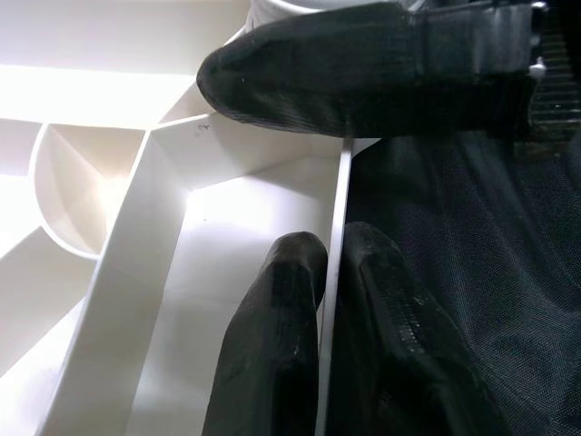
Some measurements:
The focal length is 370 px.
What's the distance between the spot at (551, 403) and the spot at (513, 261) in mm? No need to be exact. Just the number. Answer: 44
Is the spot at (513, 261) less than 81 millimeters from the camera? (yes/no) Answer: No
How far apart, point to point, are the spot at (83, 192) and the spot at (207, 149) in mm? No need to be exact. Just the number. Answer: 58
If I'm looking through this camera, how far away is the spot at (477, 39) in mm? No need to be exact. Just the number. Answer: 69
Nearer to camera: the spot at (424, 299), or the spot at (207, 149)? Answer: spot at (424, 299)
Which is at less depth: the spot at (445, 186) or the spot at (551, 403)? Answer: spot at (551, 403)
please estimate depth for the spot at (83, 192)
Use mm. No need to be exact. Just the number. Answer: 154
